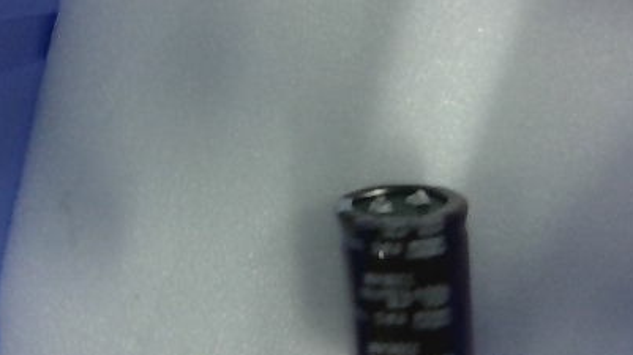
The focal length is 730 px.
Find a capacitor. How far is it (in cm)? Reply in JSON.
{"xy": [403, 229], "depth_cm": 16.8}
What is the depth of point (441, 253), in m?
0.17
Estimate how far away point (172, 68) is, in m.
0.20
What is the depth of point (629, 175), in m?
0.20
